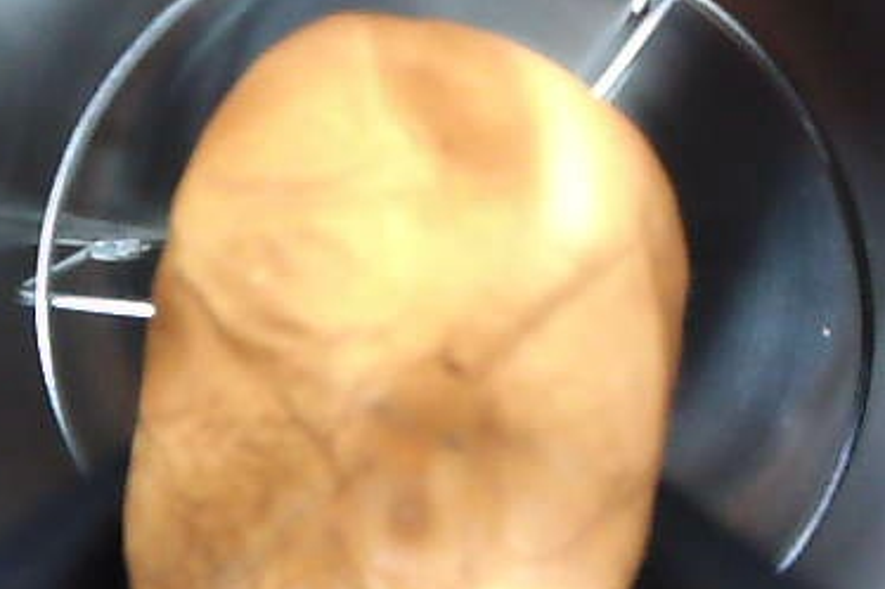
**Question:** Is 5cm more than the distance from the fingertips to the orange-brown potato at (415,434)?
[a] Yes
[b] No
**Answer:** a

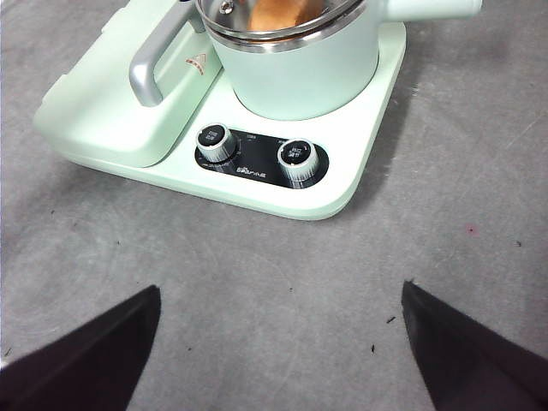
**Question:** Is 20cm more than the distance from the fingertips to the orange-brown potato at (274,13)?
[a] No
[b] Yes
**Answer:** a

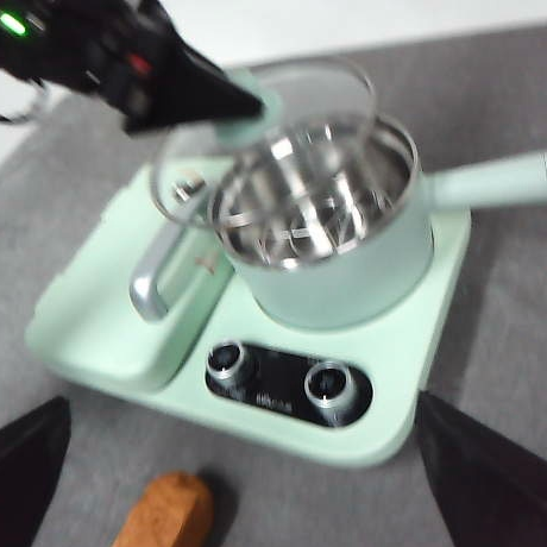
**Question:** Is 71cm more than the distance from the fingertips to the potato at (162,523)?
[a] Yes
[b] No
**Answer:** a

